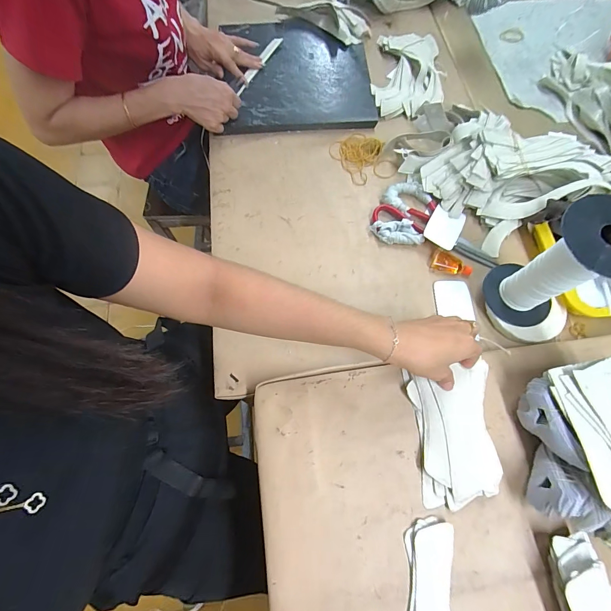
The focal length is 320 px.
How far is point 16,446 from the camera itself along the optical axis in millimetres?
178

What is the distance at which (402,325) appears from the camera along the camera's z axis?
0.347 meters

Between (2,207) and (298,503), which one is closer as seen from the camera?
(2,207)

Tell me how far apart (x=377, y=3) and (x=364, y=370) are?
32.77 inches

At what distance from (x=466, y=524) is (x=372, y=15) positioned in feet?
3.291

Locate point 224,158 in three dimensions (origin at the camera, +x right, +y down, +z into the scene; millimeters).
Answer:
(-147, -268, 590)

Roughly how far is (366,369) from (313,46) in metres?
0.664

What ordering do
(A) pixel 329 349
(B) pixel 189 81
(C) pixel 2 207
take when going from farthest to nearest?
(B) pixel 189 81
(A) pixel 329 349
(C) pixel 2 207

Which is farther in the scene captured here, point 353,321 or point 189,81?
point 189,81

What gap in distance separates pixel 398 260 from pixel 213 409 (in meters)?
0.367

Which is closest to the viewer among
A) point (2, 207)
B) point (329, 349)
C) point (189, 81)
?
point (2, 207)

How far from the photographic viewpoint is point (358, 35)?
695 mm

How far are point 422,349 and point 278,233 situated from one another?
0.310 meters

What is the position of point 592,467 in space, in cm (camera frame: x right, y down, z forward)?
(29.2, 16.5, 33.0)

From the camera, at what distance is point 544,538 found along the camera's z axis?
1.166 feet

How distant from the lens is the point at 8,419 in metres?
0.173

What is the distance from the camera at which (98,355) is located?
0.215 meters

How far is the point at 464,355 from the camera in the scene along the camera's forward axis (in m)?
0.346

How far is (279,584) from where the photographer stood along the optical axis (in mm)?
343

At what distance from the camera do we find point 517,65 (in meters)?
0.711

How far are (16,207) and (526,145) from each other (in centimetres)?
70.0

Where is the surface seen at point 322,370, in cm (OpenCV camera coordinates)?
(2.3, 8.7, 43.3)

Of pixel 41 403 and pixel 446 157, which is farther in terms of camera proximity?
pixel 446 157
